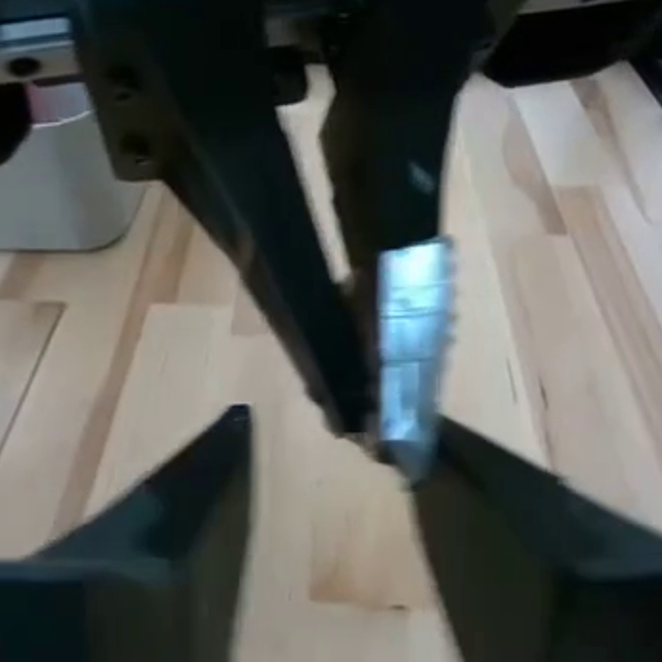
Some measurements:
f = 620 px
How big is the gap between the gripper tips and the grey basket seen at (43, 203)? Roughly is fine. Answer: It measures 26 cm.
